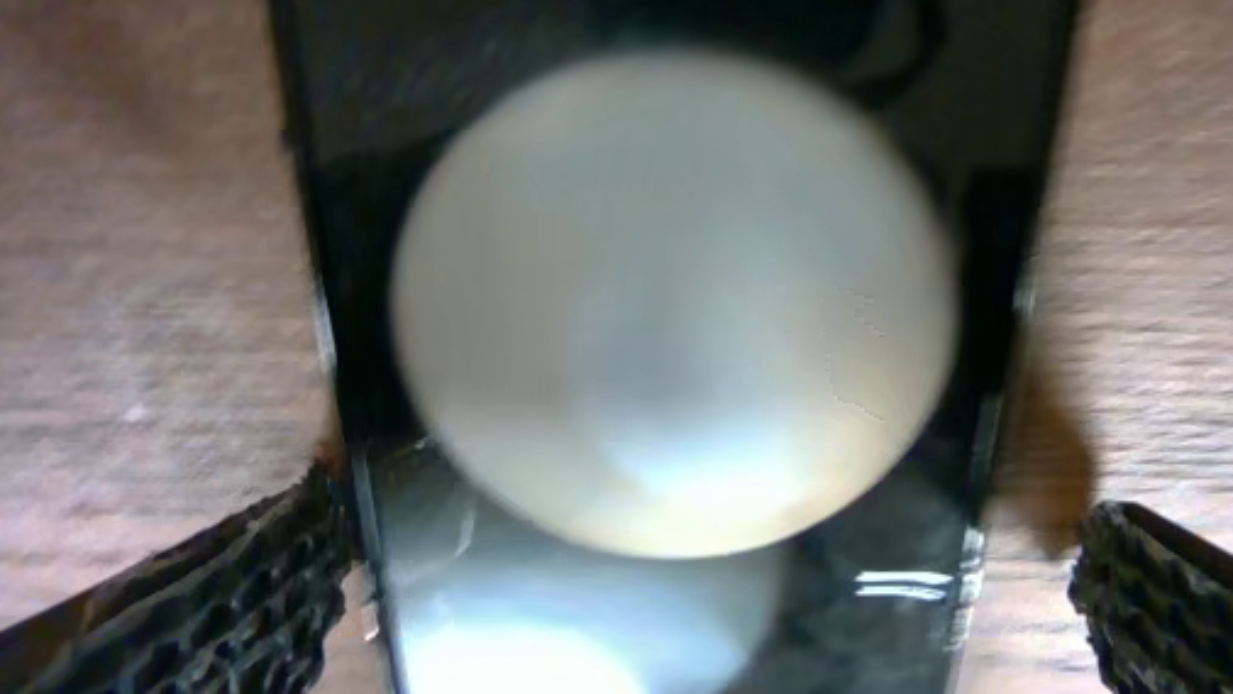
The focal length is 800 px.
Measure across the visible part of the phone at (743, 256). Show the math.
Actual size ≈ 7.7 cm
Edge pixels: (313, 256), (1026, 256)
Size in the image = 1026 − 313 = 713 px
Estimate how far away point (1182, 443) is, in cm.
9.6
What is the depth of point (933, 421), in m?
0.09
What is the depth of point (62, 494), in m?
0.09
